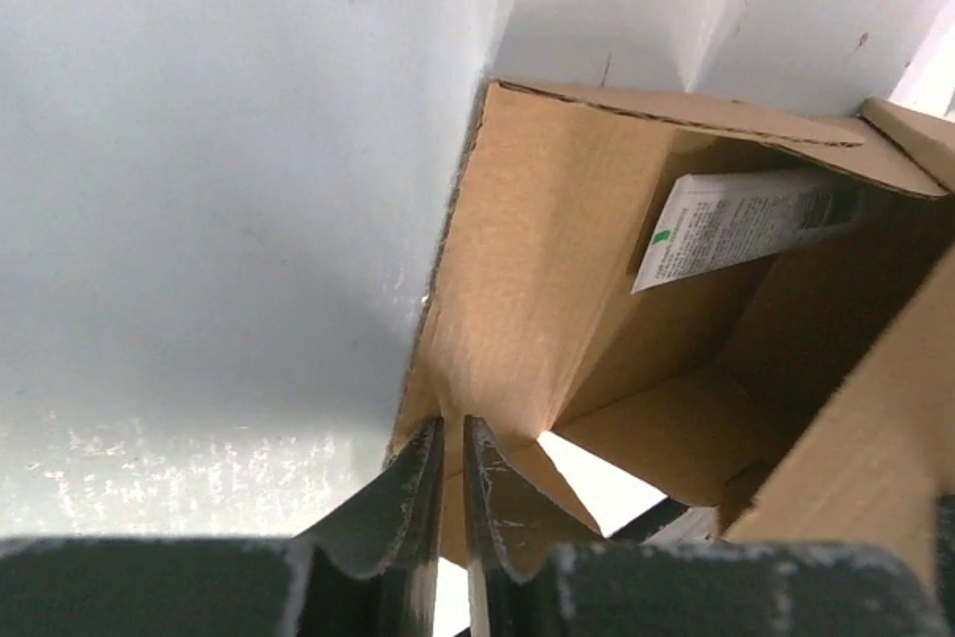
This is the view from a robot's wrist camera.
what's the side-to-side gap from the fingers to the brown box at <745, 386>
To be in line with the brown box at <745, 386>, the fingertips should slide 11.8 cm to the right.

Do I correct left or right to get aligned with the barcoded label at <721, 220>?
The barcoded label at <721, 220> is positioned to the gripper's right.

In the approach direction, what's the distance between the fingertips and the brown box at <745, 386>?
Ignoring sideways offset, the brown box at <745, 386> is ahead of the fingertips along the approach axis by 6.0 cm.

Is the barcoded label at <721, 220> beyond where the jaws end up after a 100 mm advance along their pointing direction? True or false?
False.

